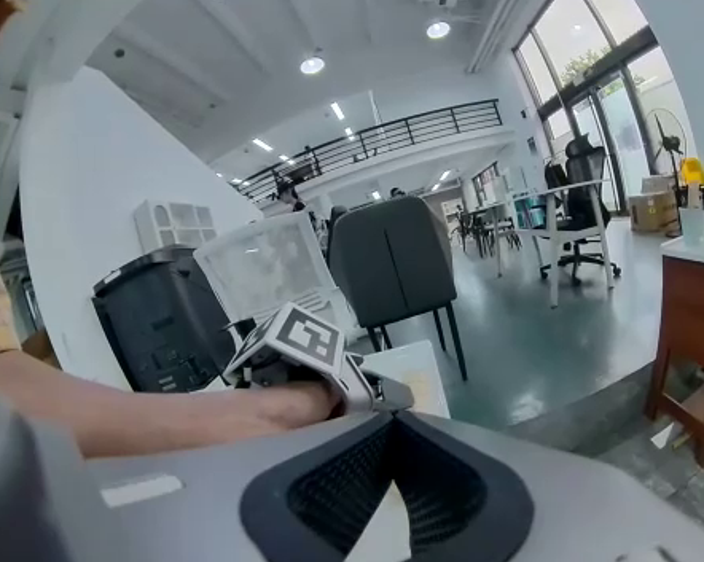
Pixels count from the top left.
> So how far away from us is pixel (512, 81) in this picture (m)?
Pixel (512, 81) sits about 3.568 metres away.
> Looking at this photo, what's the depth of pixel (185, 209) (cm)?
Somewhere near 255.5 centimetres.
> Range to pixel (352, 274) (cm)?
78.8 centimetres or so.
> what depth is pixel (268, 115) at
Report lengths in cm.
508.4 centimetres, roughly.
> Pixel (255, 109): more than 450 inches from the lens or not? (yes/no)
no
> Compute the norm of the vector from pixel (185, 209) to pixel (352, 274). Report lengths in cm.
The distance is about 276.6 centimetres.
